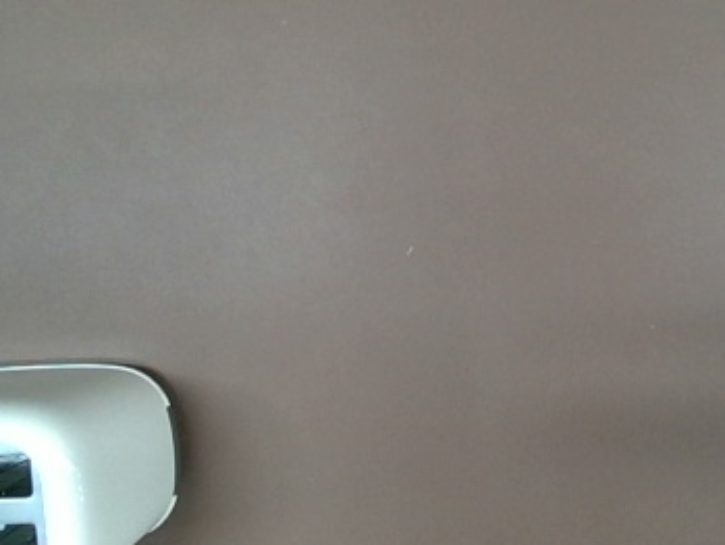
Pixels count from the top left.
Straight-line distance, the spot at pixel (92, 238) to the spot at pixel (194, 194) (inches)? Answer: The estimated distance from the spot at pixel (194, 194) to the spot at pixel (92, 238) is 3.4 inches.
Could you estimate how far the spot at pixel (92, 238) is from the camera (inches)? Answer: From the lens, the spot at pixel (92, 238) is about 25.6 inches away.
How far away does the spot at pixel (634, 53) sit from the point where this was shot (inches)? Answer: The depth of the spot at pixel (634, 53) is 23.5 inches.
